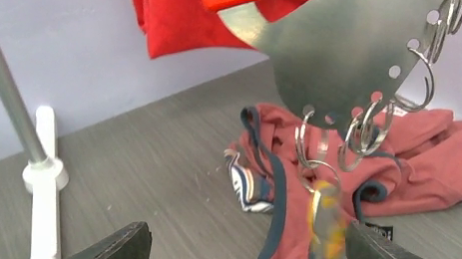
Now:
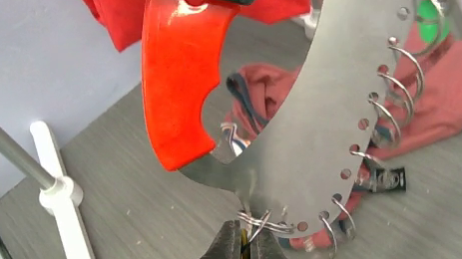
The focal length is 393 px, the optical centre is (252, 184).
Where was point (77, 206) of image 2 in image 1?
[58, 190]
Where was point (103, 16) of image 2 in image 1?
[147, 22]
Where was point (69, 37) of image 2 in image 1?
[105, 40]
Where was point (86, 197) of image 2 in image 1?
[70, 185]
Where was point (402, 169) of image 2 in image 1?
[390, 228]
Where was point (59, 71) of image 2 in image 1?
[84, 67]
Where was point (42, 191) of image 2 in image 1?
[29, 165]
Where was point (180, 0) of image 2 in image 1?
out of view
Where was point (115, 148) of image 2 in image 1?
[114, 149]
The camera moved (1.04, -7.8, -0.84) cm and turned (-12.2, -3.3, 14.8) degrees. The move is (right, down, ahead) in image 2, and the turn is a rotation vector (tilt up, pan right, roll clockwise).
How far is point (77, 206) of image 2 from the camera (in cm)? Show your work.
In image 1: (58, 190)
Lens distortion: small
With the camera's turn undone = (58, 190) rotated by (12.2, 3.3, -14.8) degrees = (81, 153)
Parallax in y = 153 - 206 = -53 px
Pixels from centre = 153 - 184 = -31 px
Depth = (focal length × move down - pixels from centre × move ahead) / parallax = (393 × (-7.8) - (-31) × (-0.84)) / (-53) = (-3065.4 - 26.04) / (-53) = -3091.44 / (-53) = 58.3 cm
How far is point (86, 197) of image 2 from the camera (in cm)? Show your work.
In image 1: (70, 185)
Lens distortion: small
With the camera's turn undone = (70, 185) rotated by (12.2, 3.3, -14.8) degrees = (91, 146)
Parallax in y = 146 - 197 = -51 px
Pixels from centre = 146 - 184 = -38 px
Depth = (focal length × move down - pixels from centre × move ahead) / parallax = (393 × (-7.8) - (-38) × (-0.84)) / (-51) = (-3065.4 - 31.92) / (-51) = -3097.32 / (-51) = 60.7 cm
